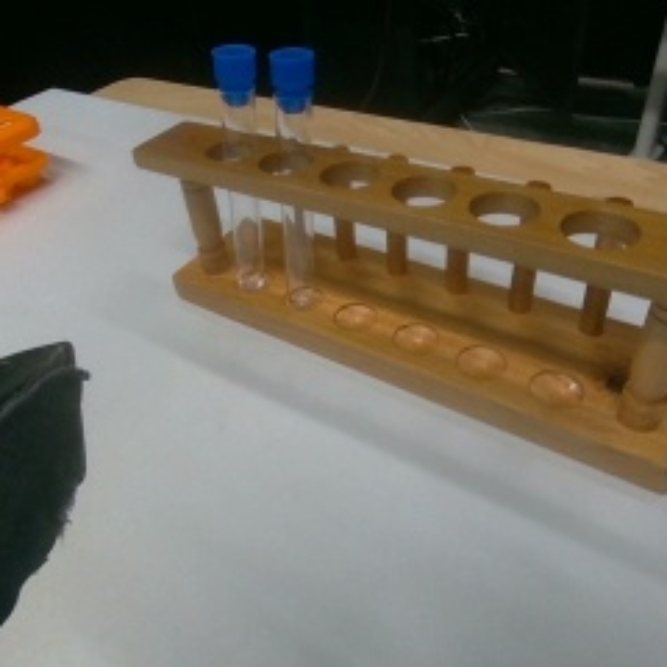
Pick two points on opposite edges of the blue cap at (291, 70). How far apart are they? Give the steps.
Physical size ≈ 2.1 cm
Endpoints: (291, 48), (291, 109)
Size in the image = 109 - 48 = 61 px
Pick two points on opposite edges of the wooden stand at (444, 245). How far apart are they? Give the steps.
Physical size ≈ 9.0 cm
Endpoints: (411, 389), (463, 167)
Size in the image = √((463 - 411)² + (389 - 167)²) = 228 px
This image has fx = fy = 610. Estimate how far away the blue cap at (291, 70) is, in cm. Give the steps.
Distance from the camera = focal length × physical size / size in the image = 610 × 2.1 / 61 = 21.0 cm
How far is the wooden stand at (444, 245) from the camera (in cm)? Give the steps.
Distance from the camera = focal length × physical size / size in the image = 610 × 9.0 / 228 = 24.1 cm
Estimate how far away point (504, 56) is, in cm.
196.9
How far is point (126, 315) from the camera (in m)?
0.321
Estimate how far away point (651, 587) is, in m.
0.184
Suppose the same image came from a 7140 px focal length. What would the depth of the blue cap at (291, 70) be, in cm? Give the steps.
Distance from the camera = focal length × physical size / size in the image = 7140 × 2.1 / 61 = 245.8 cm
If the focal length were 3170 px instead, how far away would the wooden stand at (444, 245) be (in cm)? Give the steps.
Distance from the camera = focal length × physical size / size in the image = 3170 × 9.0 / 228 = 125.1 cm
